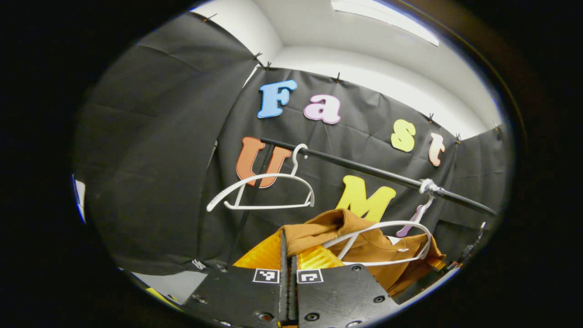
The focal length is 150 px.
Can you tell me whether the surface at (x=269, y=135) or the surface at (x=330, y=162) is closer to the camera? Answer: The surface at (x=330, y=162)
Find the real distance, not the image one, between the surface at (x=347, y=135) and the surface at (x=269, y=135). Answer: Roughly 431 mm
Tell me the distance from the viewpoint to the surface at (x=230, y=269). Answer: Roughly 56 mm
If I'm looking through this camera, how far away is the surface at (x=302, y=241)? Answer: Roughly 105 mm
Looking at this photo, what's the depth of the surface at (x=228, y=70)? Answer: Roughly 663 mm
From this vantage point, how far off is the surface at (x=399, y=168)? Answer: Roughly 629 mm
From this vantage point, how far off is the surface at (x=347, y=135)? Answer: Roughly 722 mm
